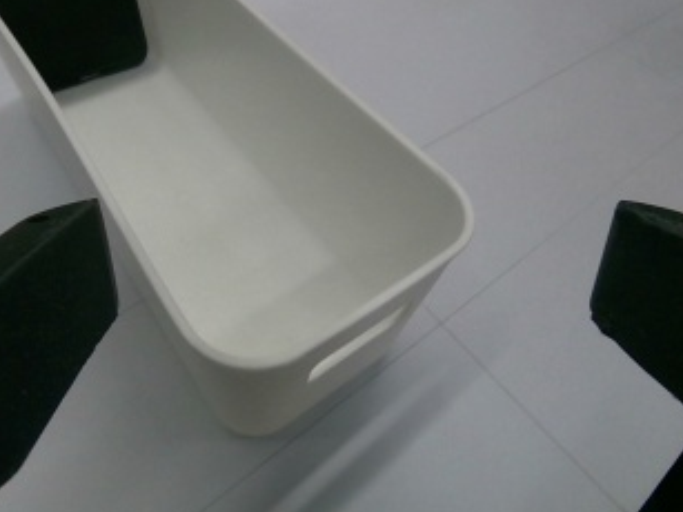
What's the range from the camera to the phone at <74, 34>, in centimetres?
27.8 centimetres

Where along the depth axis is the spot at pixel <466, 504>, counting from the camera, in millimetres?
193 millimetres

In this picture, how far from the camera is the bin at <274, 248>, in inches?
9.7 inches

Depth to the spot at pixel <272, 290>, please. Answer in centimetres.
23.4 centimetres

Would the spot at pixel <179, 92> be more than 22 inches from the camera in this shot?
No

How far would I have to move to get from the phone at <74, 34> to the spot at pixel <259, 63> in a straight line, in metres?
0.140 metres

